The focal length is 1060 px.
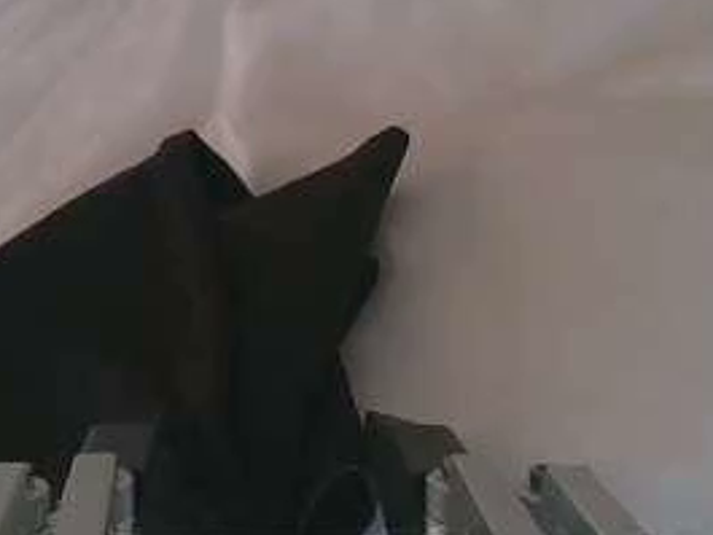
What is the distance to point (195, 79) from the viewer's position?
40.5 cm

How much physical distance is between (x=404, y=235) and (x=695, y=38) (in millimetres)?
89

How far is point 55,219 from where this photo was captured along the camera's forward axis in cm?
32.4

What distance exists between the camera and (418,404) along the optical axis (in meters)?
0.247

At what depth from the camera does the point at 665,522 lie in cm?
20.0

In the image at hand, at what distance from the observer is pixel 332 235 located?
27.2 cm

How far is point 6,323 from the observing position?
0.309 m

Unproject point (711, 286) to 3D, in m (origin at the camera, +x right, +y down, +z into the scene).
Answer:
(0.072, 0.004, 0.228)

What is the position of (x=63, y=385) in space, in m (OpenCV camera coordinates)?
(-0.082, 0.033, 0.289)

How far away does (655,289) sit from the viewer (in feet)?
0.772

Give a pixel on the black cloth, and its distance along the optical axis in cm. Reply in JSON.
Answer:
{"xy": [44, 334], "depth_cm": 30.2}

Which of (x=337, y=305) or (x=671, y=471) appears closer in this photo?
(x=671, y=471)

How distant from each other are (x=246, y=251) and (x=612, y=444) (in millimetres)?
109

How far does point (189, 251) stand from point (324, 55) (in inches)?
4.30

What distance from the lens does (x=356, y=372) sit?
0.263 meters

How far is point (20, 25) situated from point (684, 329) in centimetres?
42.5
